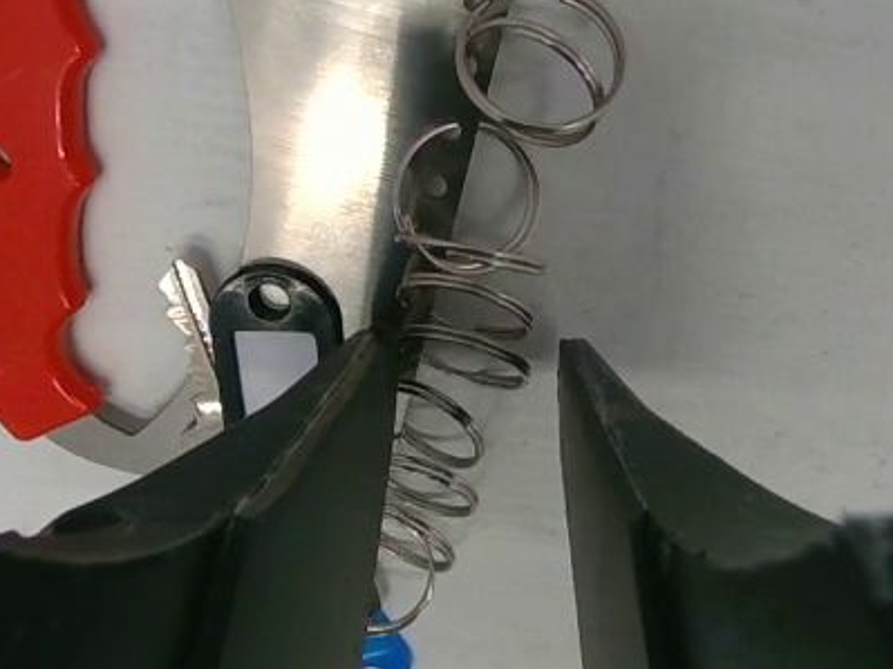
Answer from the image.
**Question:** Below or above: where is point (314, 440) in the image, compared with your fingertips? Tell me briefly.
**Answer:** Point (314, 440) appears below the fingertips in the image.

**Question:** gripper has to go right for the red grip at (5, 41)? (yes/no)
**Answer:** no

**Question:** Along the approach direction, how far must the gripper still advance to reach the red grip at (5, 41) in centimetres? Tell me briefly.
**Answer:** Something like 2.8cm.

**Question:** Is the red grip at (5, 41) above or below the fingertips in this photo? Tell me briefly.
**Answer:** The red grip at (5, 41) appears above the fingertips in the photo.

